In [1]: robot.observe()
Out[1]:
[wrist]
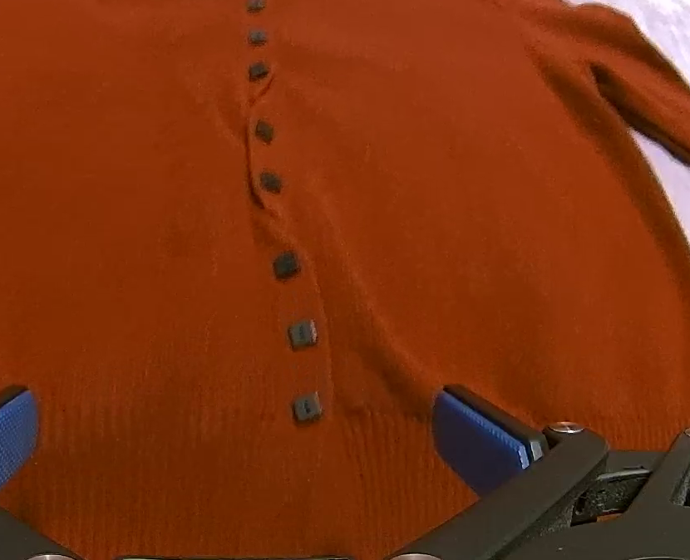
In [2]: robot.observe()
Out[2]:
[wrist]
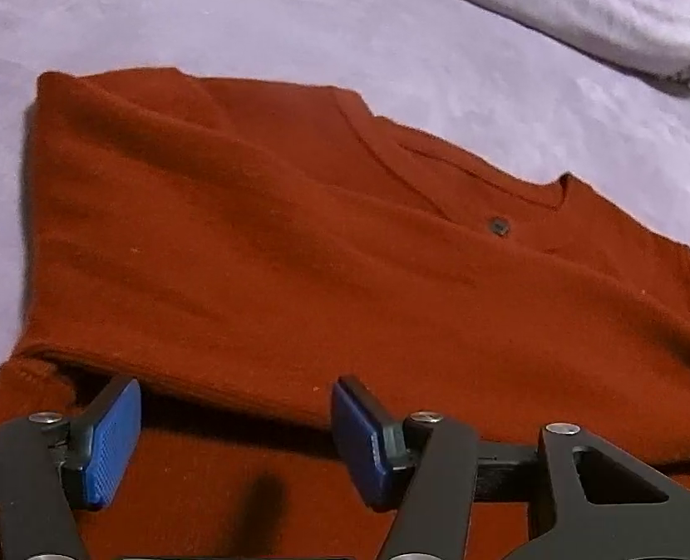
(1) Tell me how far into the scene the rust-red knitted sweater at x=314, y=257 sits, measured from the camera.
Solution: 24.3 centimeters
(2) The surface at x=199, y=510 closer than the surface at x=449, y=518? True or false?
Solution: False
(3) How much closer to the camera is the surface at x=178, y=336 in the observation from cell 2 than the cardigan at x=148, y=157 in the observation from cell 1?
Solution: 4.6 centimeters
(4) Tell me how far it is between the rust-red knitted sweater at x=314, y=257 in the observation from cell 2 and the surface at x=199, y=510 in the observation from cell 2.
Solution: 11.1 centimeters
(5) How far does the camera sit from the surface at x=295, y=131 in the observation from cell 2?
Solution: 30.9 centimeters
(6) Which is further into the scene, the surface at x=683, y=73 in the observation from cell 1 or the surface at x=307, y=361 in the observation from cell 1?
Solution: The surface at x=683, y=73 in the observation from cell 1
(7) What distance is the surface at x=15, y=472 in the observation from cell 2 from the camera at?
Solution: 7.8 centimeters
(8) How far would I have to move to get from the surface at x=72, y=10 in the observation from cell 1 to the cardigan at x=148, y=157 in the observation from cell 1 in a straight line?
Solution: 11.1 centimeters
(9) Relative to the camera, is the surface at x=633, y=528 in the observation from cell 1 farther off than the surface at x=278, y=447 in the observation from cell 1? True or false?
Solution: False
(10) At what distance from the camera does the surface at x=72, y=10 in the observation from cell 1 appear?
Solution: 27.5 centimeters
